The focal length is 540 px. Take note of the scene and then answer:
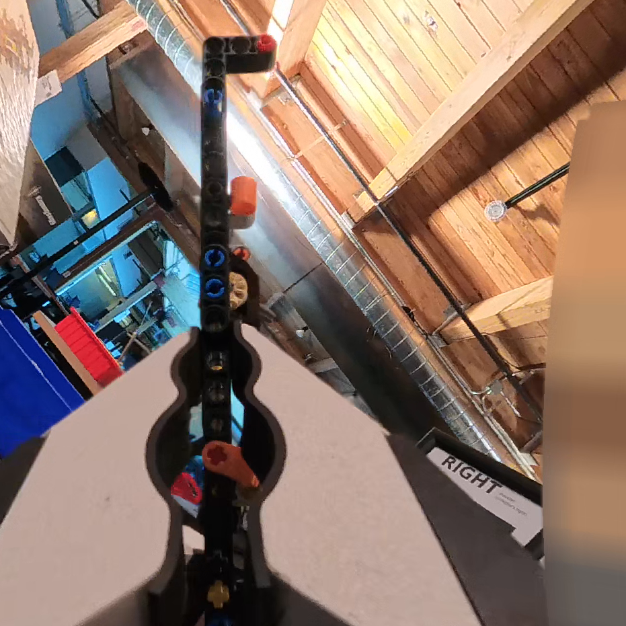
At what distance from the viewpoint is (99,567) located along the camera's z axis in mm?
63

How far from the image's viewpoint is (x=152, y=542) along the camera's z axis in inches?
2.69

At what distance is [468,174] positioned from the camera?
12.984 feet

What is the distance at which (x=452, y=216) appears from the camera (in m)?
4.303
